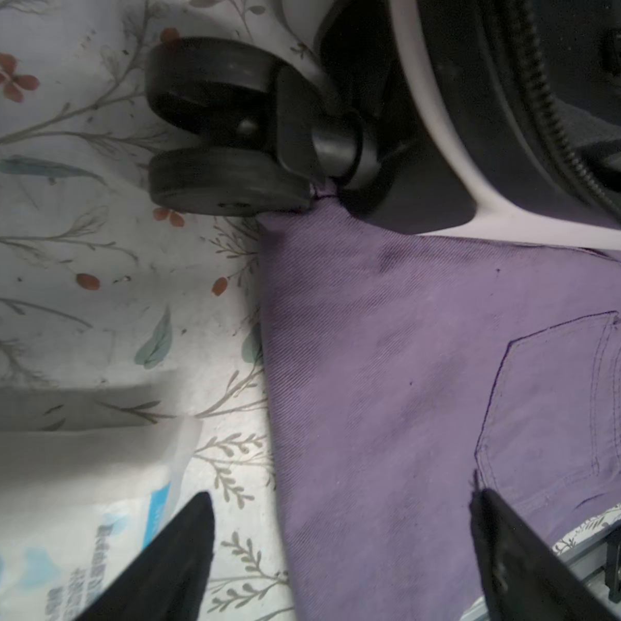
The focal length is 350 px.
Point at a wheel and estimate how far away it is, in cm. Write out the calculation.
Position in the image: (213, 179)
Edges: (148, 181), (308, 181)
Apparent size = 308 − 148 = 160 px
True size ≈ 5.2 cm
Depth = focal length × true size ÷ apparent size = 350 × 5.2 ÷ 160 = 11.4 cm
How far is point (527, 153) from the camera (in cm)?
7.4
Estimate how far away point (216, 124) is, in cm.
12.0
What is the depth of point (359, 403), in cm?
18.5
